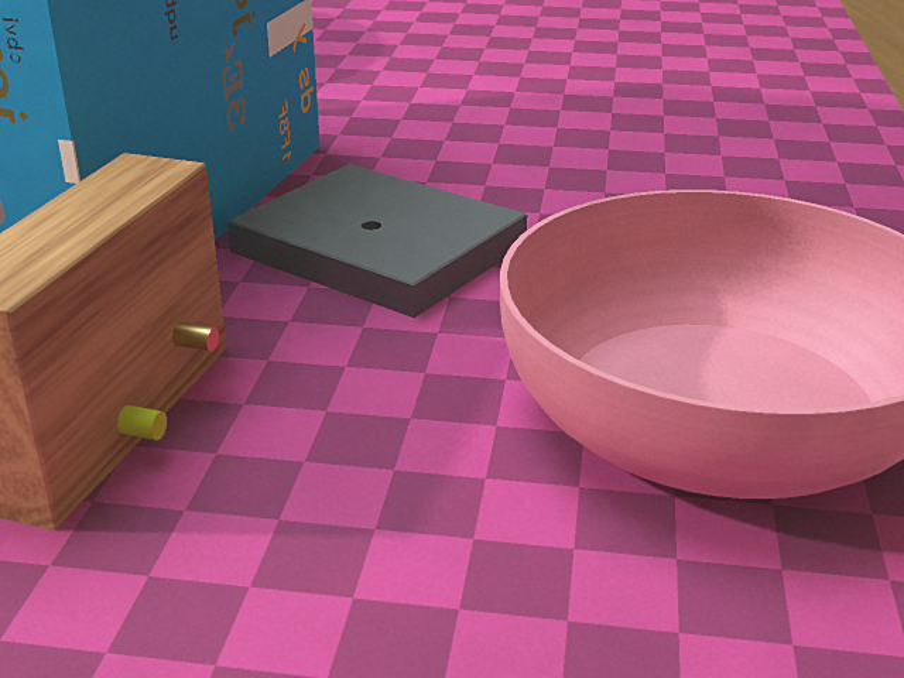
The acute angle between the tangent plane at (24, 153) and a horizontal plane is 90 deg.
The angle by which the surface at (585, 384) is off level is 88 deg.
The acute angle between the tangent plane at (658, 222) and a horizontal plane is 84 deg.
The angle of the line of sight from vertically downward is 60 deg.
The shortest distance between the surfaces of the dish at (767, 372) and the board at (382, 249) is 3 cm.
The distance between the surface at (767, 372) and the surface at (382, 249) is 10 cm.
